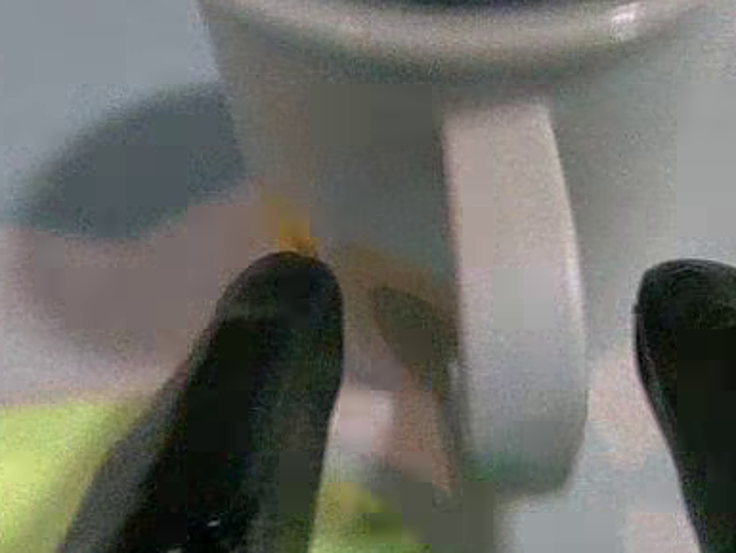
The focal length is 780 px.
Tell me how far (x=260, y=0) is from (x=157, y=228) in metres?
0.084

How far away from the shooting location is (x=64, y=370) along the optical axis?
0.488 ft

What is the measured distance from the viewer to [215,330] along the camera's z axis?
0.276 ft

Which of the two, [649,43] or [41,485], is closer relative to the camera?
[649,43]

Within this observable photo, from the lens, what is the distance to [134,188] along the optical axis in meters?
0.176

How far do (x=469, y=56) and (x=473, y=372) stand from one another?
0.036 metres

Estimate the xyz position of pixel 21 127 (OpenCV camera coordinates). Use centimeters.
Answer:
(-8.4, -3.7, 19.4)

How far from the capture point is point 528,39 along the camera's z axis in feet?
0.280

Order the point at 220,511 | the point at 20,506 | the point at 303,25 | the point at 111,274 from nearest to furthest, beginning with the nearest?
the point at 220,511 < the point at 303,25 < the point at 20,506 < the point at 111,274

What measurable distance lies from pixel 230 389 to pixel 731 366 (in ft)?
0.158

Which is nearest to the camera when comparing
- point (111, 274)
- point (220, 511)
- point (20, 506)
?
point (220, 511)

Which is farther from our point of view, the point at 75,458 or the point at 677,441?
the point at 75,458

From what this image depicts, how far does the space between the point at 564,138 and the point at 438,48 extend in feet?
0.080

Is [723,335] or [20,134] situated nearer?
[723,335]

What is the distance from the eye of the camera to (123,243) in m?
0.166

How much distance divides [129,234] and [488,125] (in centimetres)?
10.3

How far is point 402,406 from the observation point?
0.139m

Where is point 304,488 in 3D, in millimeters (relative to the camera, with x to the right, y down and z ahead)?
(-6, 22, 83)

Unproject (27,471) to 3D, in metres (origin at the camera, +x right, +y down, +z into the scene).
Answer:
(-0.053, 0.030, 0.128)

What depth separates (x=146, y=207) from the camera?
0.172 m

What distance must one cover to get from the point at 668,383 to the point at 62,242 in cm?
13.1

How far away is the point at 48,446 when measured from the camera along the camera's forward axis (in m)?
0.130

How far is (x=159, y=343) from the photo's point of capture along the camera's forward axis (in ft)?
0.491
